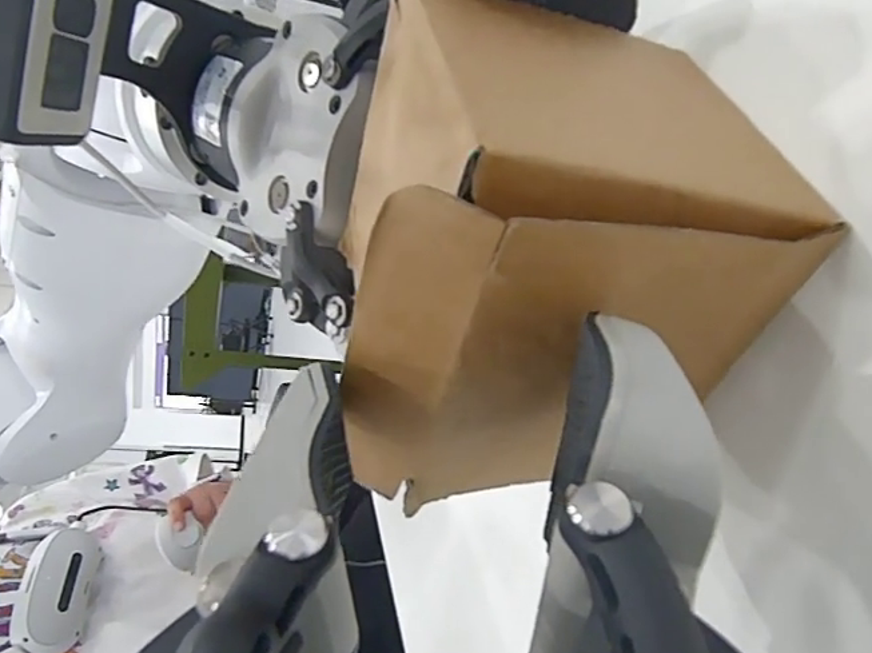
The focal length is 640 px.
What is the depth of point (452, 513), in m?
0.351
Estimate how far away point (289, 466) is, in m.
0.096
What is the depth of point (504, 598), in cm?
28.4
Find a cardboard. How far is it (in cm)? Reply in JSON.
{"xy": [552, 172], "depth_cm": 10.8}
